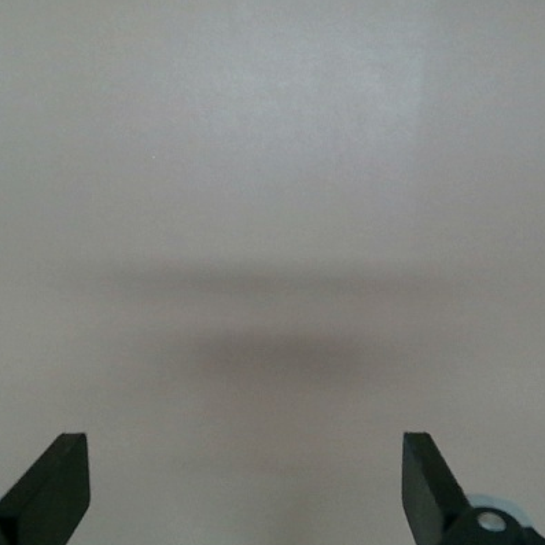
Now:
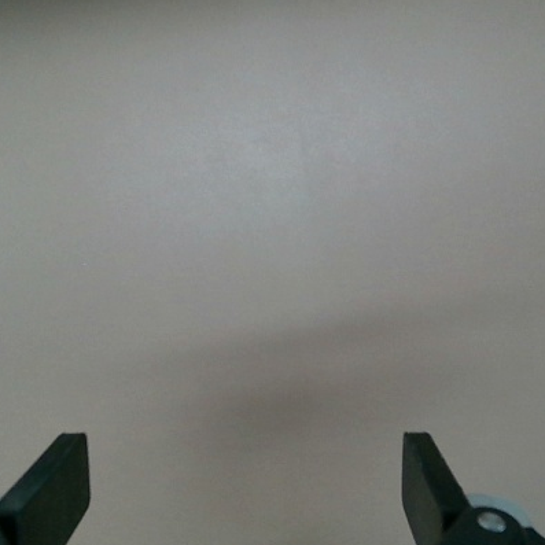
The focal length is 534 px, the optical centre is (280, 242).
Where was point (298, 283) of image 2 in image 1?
[383, 231]
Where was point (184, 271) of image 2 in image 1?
[264, 189]
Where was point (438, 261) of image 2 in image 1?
[537, 243]
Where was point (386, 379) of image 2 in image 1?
[447, 352]
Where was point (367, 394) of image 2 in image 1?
[423, 362]
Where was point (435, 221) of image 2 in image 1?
out of view
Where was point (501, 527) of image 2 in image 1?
on the gripper
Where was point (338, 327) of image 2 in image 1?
[412, 287]
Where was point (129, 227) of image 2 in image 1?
[215, 127]
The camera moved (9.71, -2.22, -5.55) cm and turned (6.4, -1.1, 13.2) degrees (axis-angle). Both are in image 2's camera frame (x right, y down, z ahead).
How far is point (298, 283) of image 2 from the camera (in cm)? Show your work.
Match in image 1: (383, 231)
Lens distortion: small
Corrected for the turn = (383, 231) rotated by (-6.4, 1.1, -13.2) degrees = (395, 266)
Disparity in x = 395 - 298 = 97 px
Pixels from centre = 395 - 280 = 115 px
Depth = (focal length * move right - pixels from centre * move ahead) / disparity = (534 * 9.71 - 115 * (-5.55)) / 97 = (5185.14 - (-638.25)) / 97 = 5823.39 / 97 = 60.0 cm
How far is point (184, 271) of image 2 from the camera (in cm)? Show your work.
Match in image 1: (264, 189)
Lens distortion: small
Corrected for the turn = (264, 189) rotated by (-6.4, 1.1, -13.2) degrees = (269, 252)
Disparity in x = 269 - 184 = 85 px
Pixels from centre = 269 - 280 = -11 px
Depth = (focal length * move right - pixels from centre * move ahead) / disparity = (534 * 9.71 - (-11) * (-5.55)) / 85 = (5185.14 - 61.05) / 85 = 5124.09 / 85 = 60.3 cm
